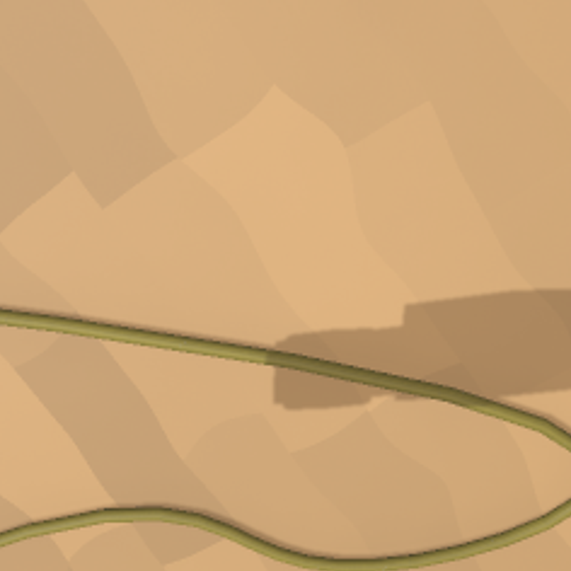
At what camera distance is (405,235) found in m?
0.212

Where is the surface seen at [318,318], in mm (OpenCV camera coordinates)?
(7, 7, 216)

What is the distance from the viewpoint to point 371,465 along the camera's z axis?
0.757 ft

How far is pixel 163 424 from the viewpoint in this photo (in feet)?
0.729

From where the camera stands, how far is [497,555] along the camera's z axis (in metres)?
0.243

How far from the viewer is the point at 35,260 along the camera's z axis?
206mm

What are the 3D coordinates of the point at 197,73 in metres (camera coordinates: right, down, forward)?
(-0.018, -0.041, 0.196)

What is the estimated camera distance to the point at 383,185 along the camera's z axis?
0.681 ft

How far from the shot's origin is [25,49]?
0.191m

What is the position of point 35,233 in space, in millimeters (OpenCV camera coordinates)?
(-53, -11, 204)

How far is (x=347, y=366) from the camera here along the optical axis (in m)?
0.219

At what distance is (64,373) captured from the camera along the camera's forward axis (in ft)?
0.707
